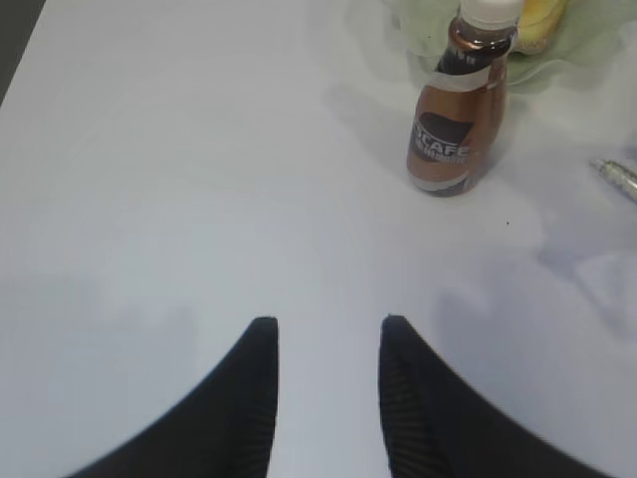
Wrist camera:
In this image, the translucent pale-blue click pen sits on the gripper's right.
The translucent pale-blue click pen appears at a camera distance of 39.0 cm.
